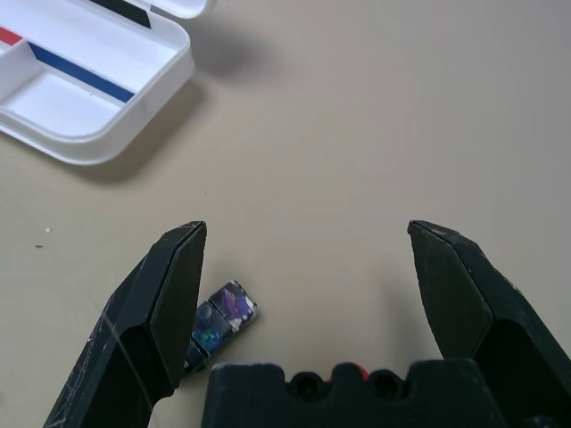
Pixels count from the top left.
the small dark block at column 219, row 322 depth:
13.0 centimetres
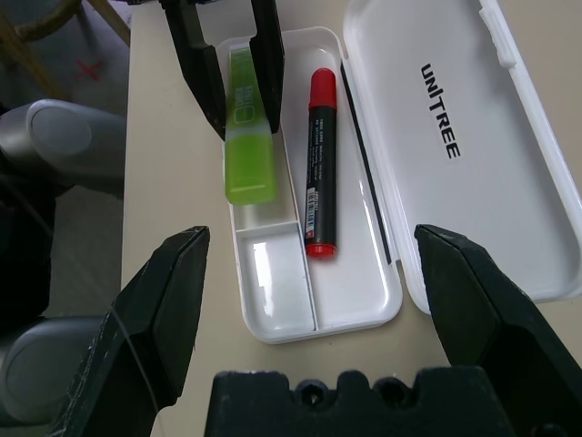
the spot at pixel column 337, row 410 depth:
5.6 centimetres
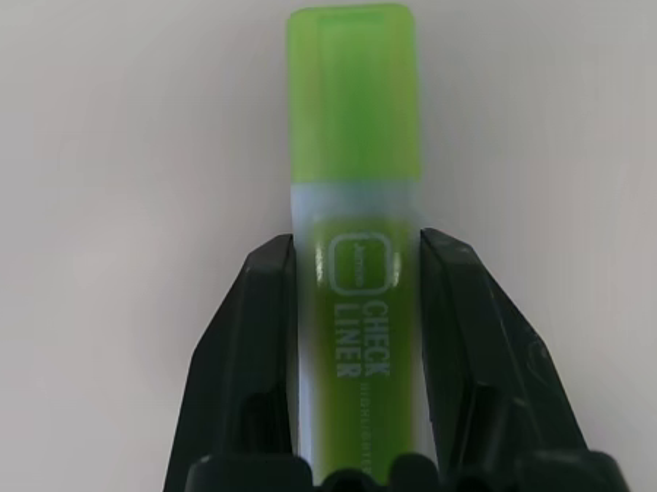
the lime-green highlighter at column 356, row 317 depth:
10.7 centimetres
